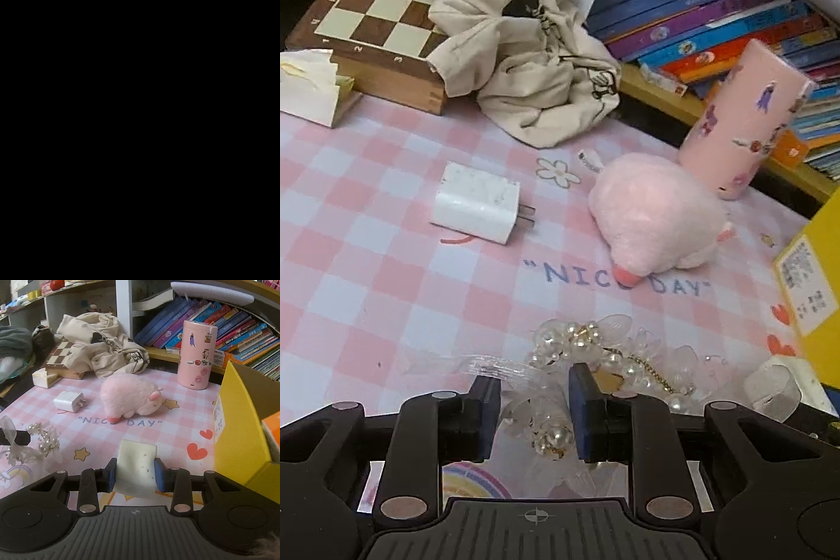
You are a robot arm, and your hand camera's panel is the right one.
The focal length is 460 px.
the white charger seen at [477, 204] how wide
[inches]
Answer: Around 2 in.
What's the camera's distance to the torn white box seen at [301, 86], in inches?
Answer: Around 11 in.
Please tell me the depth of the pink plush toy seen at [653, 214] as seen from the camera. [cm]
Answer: Around 28 cm.
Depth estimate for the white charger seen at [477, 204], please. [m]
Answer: Around 0.27 m.
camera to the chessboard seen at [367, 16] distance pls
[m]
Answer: Around 0.32 m.
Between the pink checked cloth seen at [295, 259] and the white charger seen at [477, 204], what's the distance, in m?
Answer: Around 0.11 m.
